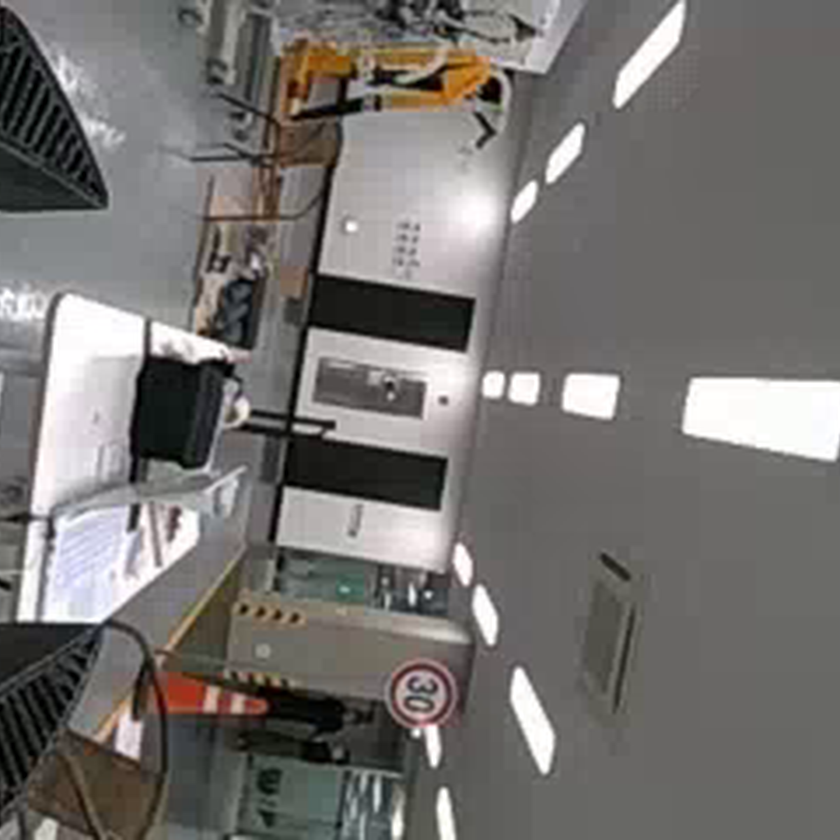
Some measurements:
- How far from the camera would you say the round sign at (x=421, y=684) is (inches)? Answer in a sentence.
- The distance from the camera to the round sign at (x=421, y=684) is 203.3 inches.
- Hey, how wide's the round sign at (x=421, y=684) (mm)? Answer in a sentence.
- The round sign at (x=421, y=684) has a width of 456 millimetres.
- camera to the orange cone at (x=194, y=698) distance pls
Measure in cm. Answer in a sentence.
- Measured from the camera, the orange cone at (x=194, y=698) is 480.8 centimetres away.
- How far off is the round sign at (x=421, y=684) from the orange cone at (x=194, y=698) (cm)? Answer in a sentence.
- As the crow flies, the orange cone at (x=194, y=698) to the round sign at (x=421, y=684) is 151.0 centimetres.
